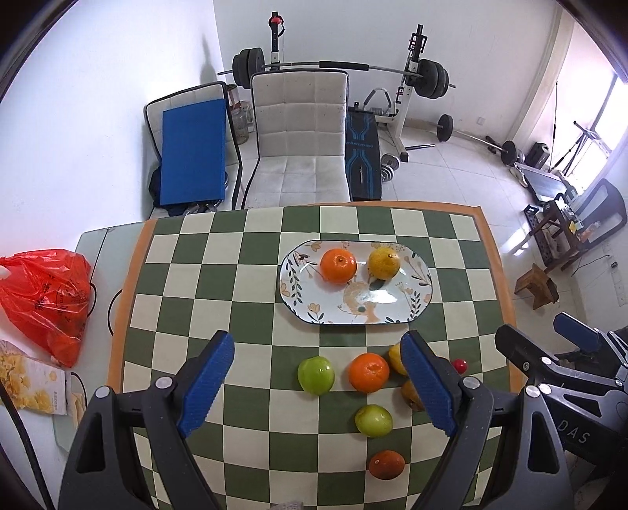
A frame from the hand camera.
Prompt: How distant is the white chair located at (300, 137) from the blue board located at (194, 153)?
Response: ~18.3 inches.

Prompt: Which one is more in the foreground, the yellow citrus located at (384, 264) or the dark orange fruit located at (387, 464)?
Response: The dark orange fruit.

Prompt: What's the camera's distance to the oval floral plate located at (298, 302)?
Response: ~15.9 inches.

